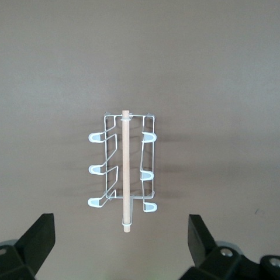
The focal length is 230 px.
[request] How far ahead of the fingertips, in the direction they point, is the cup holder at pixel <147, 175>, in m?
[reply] 0.300m
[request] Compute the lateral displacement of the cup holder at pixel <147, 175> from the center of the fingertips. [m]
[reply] 0.034m to the right
